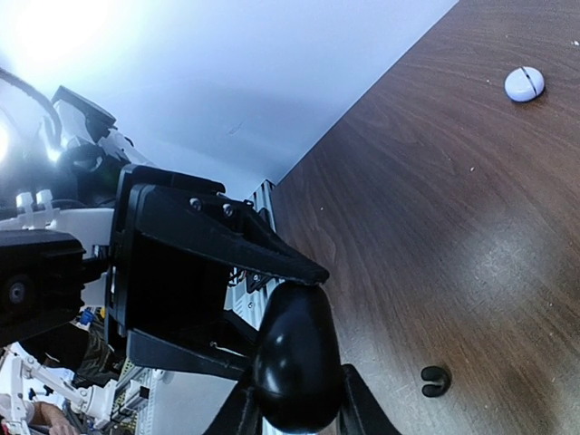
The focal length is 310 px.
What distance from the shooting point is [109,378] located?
197.6 centimetres

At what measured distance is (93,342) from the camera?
89.04 inches

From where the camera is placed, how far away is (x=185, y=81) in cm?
57.9

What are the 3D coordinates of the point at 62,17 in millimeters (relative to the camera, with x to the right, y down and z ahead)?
(-500, -428, 435)

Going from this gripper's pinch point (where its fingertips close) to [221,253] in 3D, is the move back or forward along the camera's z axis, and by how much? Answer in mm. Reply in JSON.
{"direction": "forward", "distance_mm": 23}

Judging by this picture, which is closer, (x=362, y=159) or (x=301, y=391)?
(x=301, y=391)

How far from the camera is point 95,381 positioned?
1.895 m

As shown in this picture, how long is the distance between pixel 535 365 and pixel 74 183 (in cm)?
35.1

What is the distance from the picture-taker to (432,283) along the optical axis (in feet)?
0.871

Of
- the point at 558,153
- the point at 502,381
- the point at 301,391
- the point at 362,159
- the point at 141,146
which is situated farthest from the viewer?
the point at 141,146

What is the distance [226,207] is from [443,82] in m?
0.417

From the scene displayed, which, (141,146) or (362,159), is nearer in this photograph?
(362,159)

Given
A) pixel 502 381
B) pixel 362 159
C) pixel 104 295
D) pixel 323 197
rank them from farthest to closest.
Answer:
1. pixel 323 197
2. pixel 362 159
3. pixel 502 381
4. pixel 104 295

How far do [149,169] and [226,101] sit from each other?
0.529 metres

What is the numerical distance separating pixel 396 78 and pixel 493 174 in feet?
1.104

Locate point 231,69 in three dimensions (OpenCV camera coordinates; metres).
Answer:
(-0.131, -0.305, 0.584)

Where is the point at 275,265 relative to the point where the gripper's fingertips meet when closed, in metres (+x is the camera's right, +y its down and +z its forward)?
(-0.008, -0.037, 0.017)

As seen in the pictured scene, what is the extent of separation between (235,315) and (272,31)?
58.4 centimetres

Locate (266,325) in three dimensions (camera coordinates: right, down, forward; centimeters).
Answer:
(-0.9, 3.4, 9.2)

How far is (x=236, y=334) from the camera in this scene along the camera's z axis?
5.93 inches

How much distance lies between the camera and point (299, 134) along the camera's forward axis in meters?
0.683

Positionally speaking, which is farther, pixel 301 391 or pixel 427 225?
pixel 427 225

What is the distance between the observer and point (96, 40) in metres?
0.485

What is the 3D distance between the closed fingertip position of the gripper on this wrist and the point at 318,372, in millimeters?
19

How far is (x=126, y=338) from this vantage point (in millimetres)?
140

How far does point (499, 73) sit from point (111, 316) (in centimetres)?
48.1

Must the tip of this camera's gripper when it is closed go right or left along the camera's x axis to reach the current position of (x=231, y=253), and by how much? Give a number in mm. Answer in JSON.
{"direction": "left", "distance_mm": 25}
